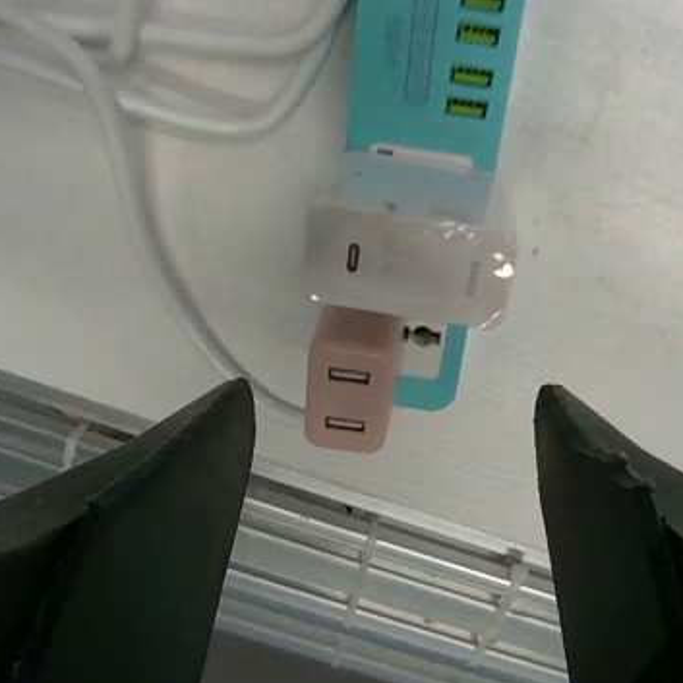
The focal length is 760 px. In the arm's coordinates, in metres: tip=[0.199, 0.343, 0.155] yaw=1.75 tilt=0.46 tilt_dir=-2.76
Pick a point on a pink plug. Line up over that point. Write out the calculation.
Pink plug: pixel (355, 395)
Spot straight below the gripper: (422, 291)
Offset right in the picture ≈ -0.022 m
Offset up in the picture ≈ -0.041 m
Picture right, in the arm's axes = (cos(yaw), sin(yaw)) = (cos(1.75), sin(1.75)) = (-0.178, 0.984)
Picture up, in the arm's axes = (-sin(yaw), cos(yaw)) = (-0.984, -0.178)
Move = offset right × picture right + offset up × picture up = -0.022 × (-0.178, 0.984) + (-0.041) × (-0.984, -0.178) = (0.044, -0.014) m
Goal = tip + move = (0.199, 0.343) + (0.044, -0.014) = (0.243, 0.329) m
Length of the move = √(0.044² + (-0.014)²) = 0.046 m
Already lined up (within 0.02 m)? 0.046 ≥ 0.02, so no
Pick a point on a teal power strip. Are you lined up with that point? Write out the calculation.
Teal power strip: pixel (444, 8)
Spot straight below the gripper: (422, 291)
Offset right in the picture ≈ 0.001 m
Offset up in the picture ≈ 0.067 m
Picture right, in the arm's axes = (cos(yaw), sin(yaw)) = (cos(1.75), sin(1.75)) = (-0.178, 0.984)
Picture up, in the arm's axes = (-sin(yaw), cos(yaw)) = (-0.984, -0.178)
Move = offset right × picture right + offset up × picture up = 0.001 × (-0.178, 0.984) + 0.067 × (-0.984, -0.178) = (-0.066, -0.011) m
Goal = tip + move = (0.199, 0.343) + (-0.066, -0.011) = (0.133, 0.332) m
Length of the move = √((-0.066)² + (-0.011)²) = 0.067 m
Lined up (within 0.02 m)? 0.067 ≥ 0.02, so no
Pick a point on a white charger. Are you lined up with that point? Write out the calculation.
White charger: pixel (407, 254)
Spot straight below the gripper: (422, 291)
Offset right in the picture ≈ -0.004 m
Offset up in the picture ≈ 0.010 m
Picture right, in the arm's axes = (cos(yaw), sin(yaw)) = (cos(1.75), sin(1.75)) = (-0.178, 0.984)
Picture up, in the arm's axes = (-sin(yaw), cos(yaw)) = (-0.984, -0.178)
Move = offset right × picture right + offset up × picture up = -0.004 × (-0.178, 0.984) + 0.010 × (-0.984, -0.178) = (-0.009, -0.006) m
Goal = tip + move = (0.199, 0.343) + (-0.009, -0.006) = (0.190, 0.337) m
Length of the move = √((-0.009)² + (-0.006)²) = 0.011 m
Lined up (within 0.02 m)? 0.011 < 0.02, so yes
